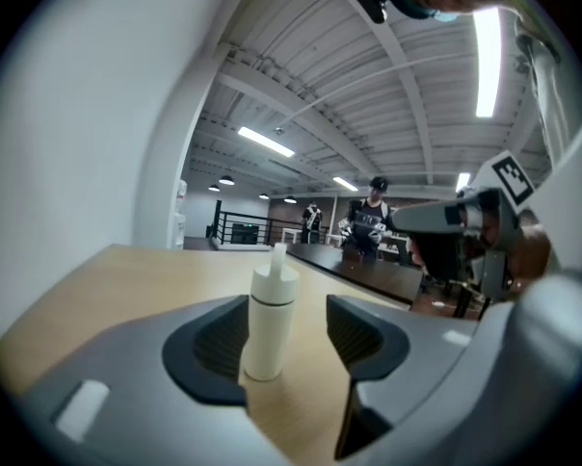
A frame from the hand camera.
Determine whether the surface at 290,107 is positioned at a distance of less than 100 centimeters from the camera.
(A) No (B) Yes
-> (A)
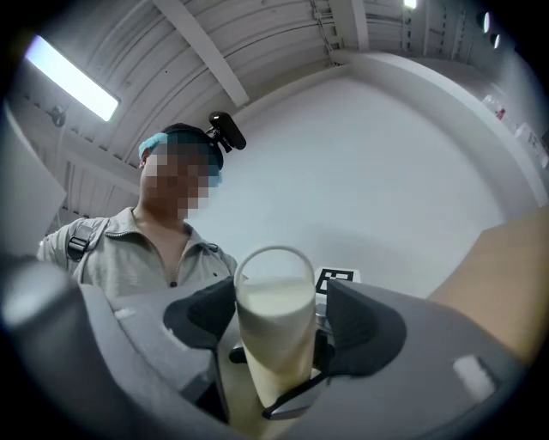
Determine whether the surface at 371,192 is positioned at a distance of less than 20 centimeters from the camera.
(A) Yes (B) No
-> (B)
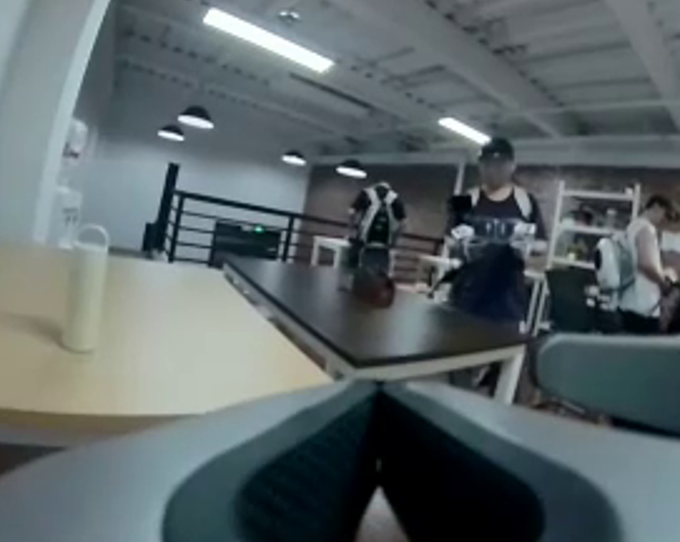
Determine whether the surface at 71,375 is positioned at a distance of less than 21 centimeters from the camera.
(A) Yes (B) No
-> (B)
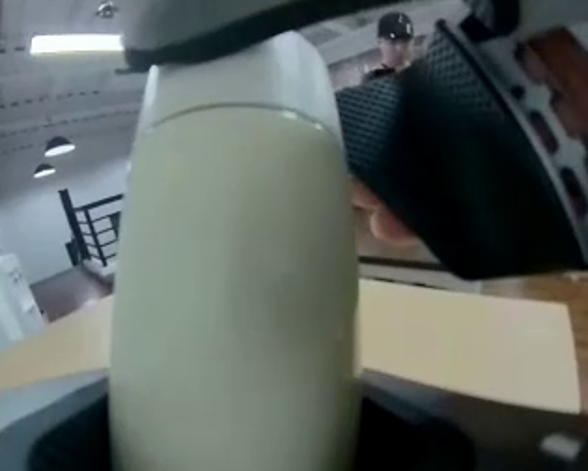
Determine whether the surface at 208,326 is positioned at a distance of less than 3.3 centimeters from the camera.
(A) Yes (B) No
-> (B)
